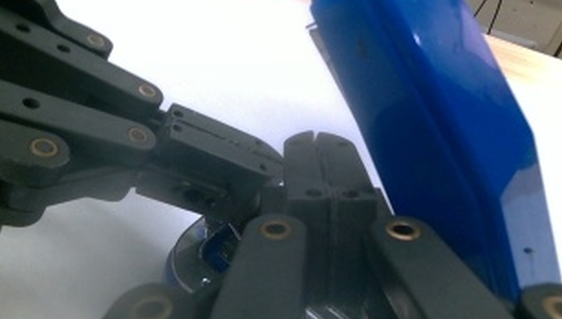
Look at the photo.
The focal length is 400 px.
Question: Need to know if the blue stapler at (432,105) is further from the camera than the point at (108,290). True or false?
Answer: False.

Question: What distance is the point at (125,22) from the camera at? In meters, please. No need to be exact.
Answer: 0.27 m.

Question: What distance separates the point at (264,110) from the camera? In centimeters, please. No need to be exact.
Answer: 21 cm.

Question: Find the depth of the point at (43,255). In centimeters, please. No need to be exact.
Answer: 15 cm.

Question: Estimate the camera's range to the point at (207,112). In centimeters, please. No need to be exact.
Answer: 21 cm.

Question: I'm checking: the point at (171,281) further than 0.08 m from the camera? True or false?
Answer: True.

